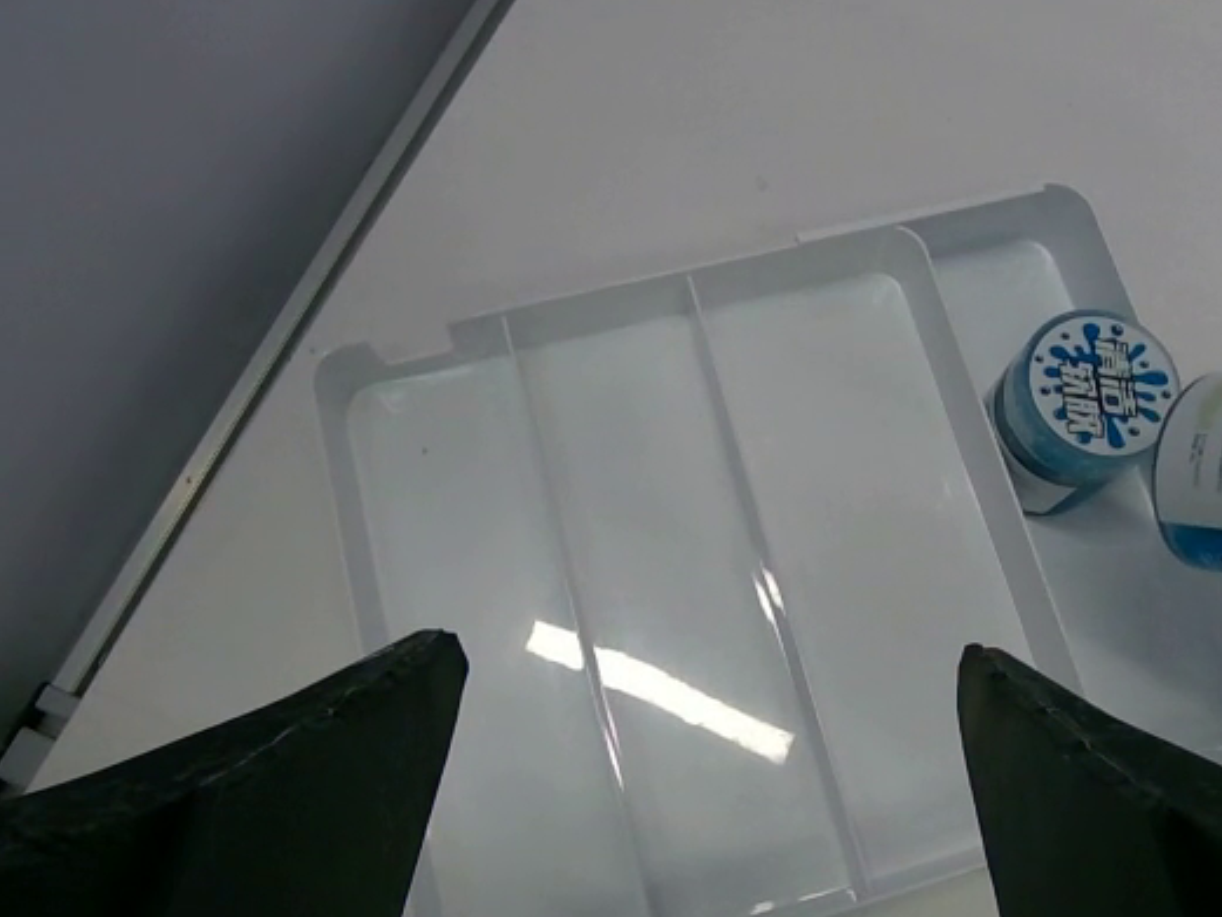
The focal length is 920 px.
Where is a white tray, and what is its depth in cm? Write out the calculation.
Location: (702, 507)
Edge pixels: (689, 274), (874, 896)
Apparent span = sqrt((874 - 689)^2 + (896 - 274)^2) = 649 px
True span ≈ 27.0 cm
Depth = focal length * true span / apparent span = 920 * 27.0 / 649 = 38.3 cm
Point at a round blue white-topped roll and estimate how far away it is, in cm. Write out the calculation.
Location: (1082, 402)
Edge pixels: (1004, 448), (1162, 346)
Apparent span = sqrt((1162 - 1004)^2 + (448 - 346)^2) = 188 px
True span ≈ 7.1 cm
Depth = focal length * true span / apparent span = 920 * 7.1 / 188 = 34.7 cm
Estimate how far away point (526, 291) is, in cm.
42.3
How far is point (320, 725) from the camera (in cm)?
10.3
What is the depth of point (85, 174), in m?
0.323
